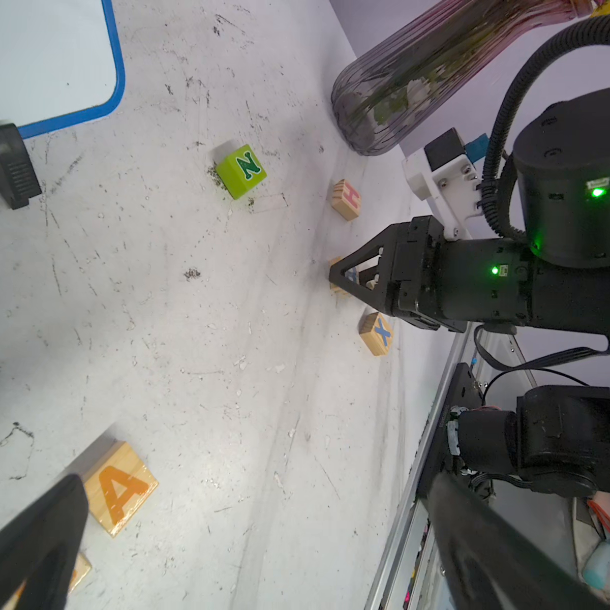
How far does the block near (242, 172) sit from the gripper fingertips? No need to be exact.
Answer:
about 23 cm
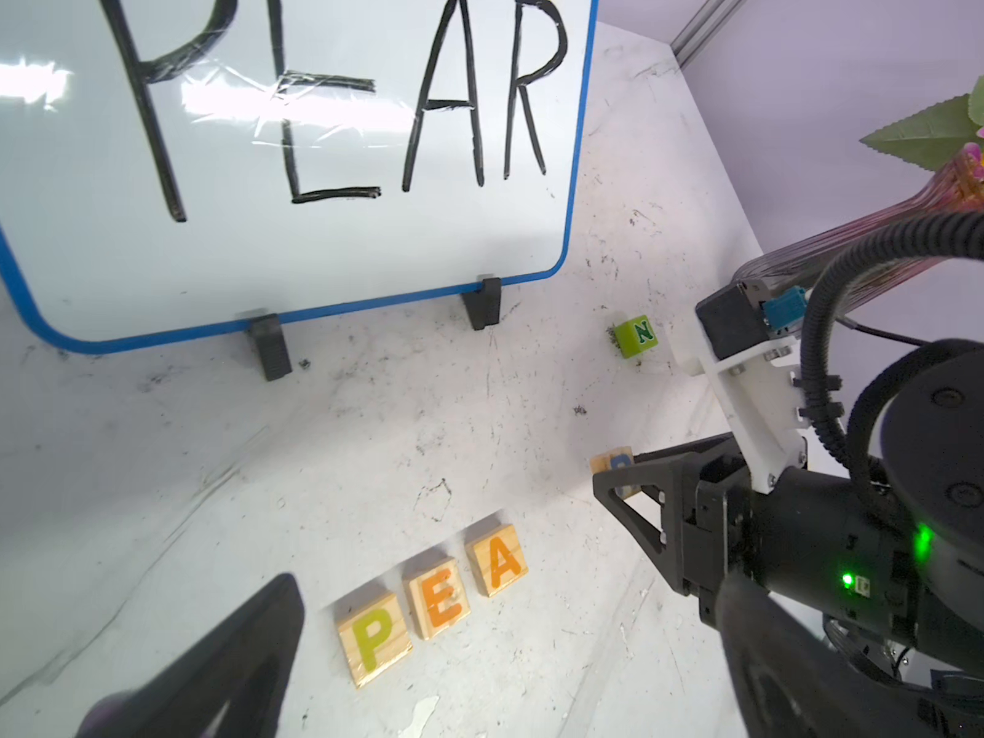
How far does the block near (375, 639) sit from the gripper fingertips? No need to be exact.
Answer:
about 16 cm
